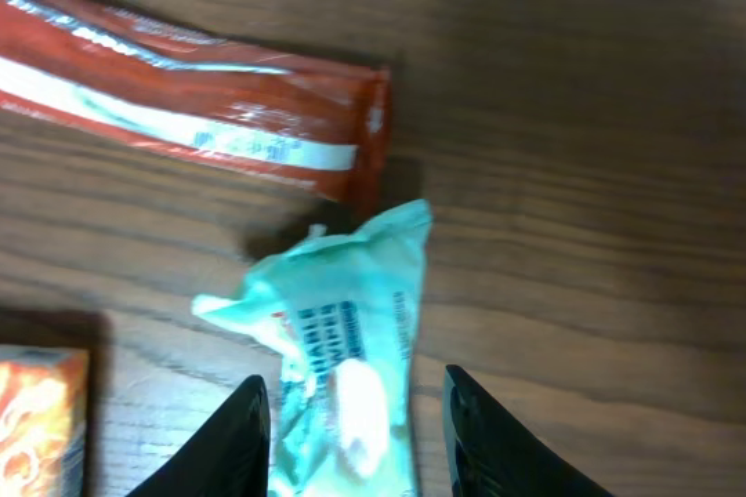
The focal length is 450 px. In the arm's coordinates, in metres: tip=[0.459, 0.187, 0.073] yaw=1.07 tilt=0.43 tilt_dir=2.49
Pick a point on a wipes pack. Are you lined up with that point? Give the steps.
Wipes pack: pixel (325, 303)
Where the gripper would land: (335, 365)
Error right in the image: about -0.003 m
Error up in the image: about 0.018 m
Image right, in the arm's axes = (cos(yaw), sin(yaw)) = (cos(1.07), sin(1.07)) = (0.480, 0.877)
Image up, in the arm's axes = (-sin(yaw), cos(yaw)) = (-0.877, 0.480)
Move = error right * image right + error up * image up = -0.003 * (0.480, 0.877) + 0.018 * (-0.877, 0.480) = (-0.017, 0.006) m
Target = tip + move = (0.459, 0.187) + (-0.017, 0.006) = (0.442, 0.193) m
Length of the move = sqrt((-0.017)^2 + 0.006^2) = 0.018 m
Lined up (within 0.02 m)? 0.018 < 0.02, so yes
